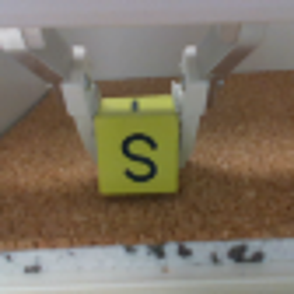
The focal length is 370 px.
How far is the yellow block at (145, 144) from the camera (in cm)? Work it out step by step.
Physical span ≈ 3.4 cm
Edge pixels: (100, 147), (177, 142)
Span in pixels = √((177 − 100)² + (147 − 142)²) = 77 px
Distance = focal length × physical span / span in pixels = 370 × 3.4 / 77 = 16.3 cm
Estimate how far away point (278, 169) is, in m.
0.18
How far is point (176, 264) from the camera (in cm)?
13.6
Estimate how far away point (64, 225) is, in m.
0.15
